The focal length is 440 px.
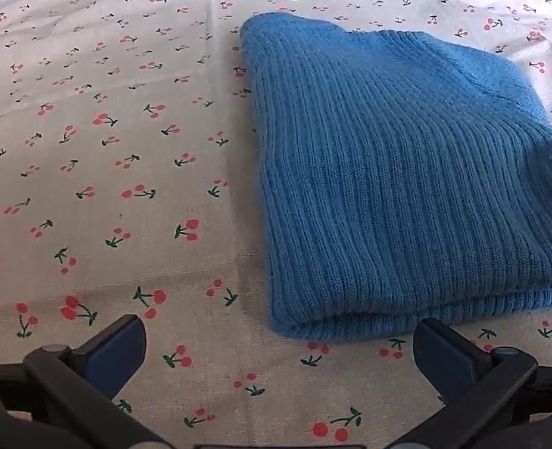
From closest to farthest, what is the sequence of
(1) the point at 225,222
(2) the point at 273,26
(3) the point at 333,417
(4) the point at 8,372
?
(4) the point at 8,372 < (3) the point at 333,417 < (1) the point at 225,222 < (2) the point at 273,26

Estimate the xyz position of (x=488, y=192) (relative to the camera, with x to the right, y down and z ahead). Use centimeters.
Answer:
(9.4, -1.4, 18.0)

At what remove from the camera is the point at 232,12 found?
404 mm

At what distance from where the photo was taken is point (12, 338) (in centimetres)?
17.4

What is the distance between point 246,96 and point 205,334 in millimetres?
174

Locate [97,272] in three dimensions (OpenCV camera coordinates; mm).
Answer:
(-84, 23, 197)

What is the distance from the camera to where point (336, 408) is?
0.159 m

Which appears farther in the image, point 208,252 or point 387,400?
point 208,252

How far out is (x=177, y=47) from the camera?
1.152 ft

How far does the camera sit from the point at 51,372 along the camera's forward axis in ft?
0.259

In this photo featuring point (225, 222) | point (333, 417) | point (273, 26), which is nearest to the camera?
point (333, 417)

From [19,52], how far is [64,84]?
11.9 cm

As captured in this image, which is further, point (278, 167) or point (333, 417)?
point (278, 167)

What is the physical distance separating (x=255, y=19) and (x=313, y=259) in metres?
0.221

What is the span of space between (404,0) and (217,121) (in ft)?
0.894

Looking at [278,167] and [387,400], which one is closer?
[387,400]

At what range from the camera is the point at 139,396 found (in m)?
0.162

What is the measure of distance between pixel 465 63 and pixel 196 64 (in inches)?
7.89

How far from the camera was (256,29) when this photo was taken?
0.295m

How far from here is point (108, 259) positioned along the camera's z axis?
0.202 m

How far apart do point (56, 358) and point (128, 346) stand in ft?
0.116

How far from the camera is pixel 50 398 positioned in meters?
0.073

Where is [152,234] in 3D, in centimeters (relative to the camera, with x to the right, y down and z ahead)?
(-6.1, 0.5, 21.2)
